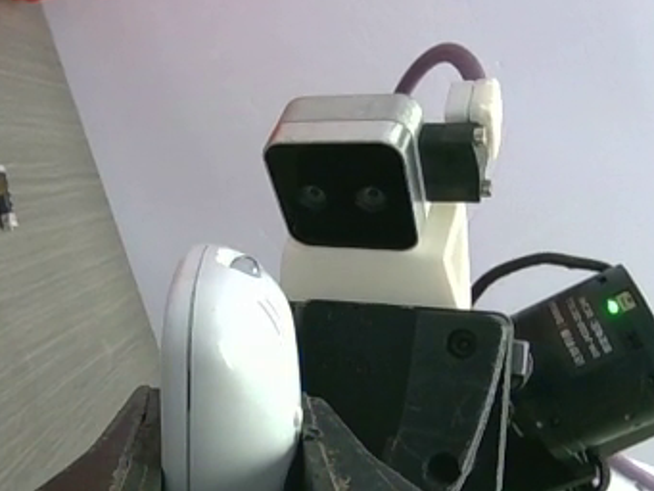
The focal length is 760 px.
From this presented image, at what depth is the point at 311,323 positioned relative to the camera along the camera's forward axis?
0.703ft

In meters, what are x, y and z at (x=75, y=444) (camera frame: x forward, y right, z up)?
(0.472, -0.165, -0.130)

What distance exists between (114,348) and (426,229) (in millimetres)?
425

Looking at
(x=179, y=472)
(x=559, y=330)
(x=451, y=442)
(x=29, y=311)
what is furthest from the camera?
(x=29, y=311)

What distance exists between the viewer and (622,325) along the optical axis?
0.265 m

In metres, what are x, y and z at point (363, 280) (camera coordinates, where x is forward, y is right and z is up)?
(0.227, 0.010, -0.011)

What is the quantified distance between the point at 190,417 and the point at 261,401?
1.0 cm

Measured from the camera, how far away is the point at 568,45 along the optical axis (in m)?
0.705

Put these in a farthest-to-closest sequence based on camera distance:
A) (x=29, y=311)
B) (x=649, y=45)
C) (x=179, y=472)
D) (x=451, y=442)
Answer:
(x=649, y=45) → (x=29, y=311) → (x=451, y=442) → (x=179, y=472)

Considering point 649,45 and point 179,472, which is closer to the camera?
point 179,472

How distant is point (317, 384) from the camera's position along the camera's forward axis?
0.678 feet

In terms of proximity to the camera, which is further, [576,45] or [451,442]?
[576,45]

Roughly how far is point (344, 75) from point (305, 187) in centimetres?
51.2

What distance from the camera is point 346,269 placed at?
22.9cm

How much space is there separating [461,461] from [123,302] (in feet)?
1.691

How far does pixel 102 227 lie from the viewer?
659 millimetres

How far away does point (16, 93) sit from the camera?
555mm

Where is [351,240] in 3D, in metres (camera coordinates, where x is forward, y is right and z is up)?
(0.228, 0.007, 0.001)

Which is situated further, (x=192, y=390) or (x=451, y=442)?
(x=451, y=442)

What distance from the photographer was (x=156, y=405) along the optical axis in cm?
13.0

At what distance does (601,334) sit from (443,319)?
93 mm

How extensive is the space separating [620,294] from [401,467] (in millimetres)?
127

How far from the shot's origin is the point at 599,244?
72.0cm
